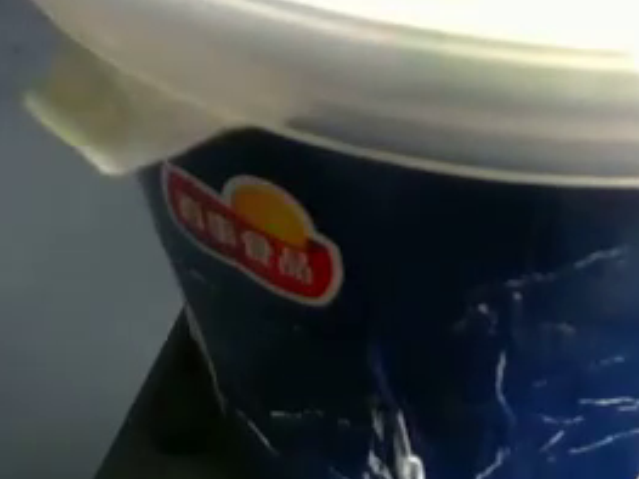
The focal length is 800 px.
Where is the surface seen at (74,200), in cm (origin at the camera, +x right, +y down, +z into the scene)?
(-9.8, -1.5, 32.3)

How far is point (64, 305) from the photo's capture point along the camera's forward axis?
0.950 feet

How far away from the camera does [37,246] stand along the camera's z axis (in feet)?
1.009

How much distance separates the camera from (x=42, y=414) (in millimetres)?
260

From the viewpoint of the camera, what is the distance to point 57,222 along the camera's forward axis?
316 mm

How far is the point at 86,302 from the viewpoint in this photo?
0.950 feet

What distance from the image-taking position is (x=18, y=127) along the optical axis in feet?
1.163

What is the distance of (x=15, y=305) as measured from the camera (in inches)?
11.40

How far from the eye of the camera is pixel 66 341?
27.9 centimetres

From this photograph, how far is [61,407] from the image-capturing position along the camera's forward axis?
0.859 feet
